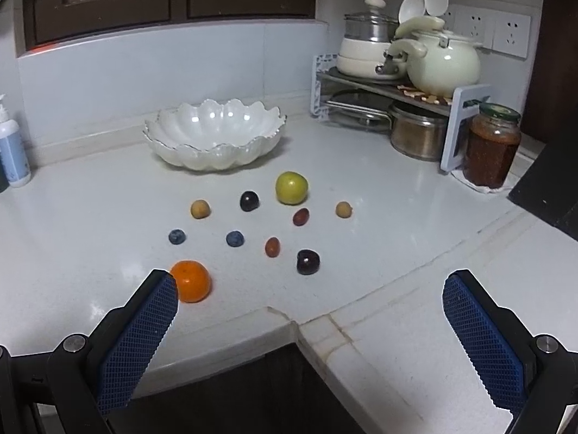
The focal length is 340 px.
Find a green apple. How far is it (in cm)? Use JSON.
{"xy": [291, 187], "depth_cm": 48.5}
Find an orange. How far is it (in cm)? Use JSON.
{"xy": [190, 280], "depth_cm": 31.6}
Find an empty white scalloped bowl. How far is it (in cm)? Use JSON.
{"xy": [214, 135], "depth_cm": 72.5}
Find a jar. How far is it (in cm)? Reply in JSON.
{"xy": [492, 146], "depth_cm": 53.2}
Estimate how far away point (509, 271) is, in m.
0.377
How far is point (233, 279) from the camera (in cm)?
36.2
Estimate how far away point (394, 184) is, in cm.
57.8
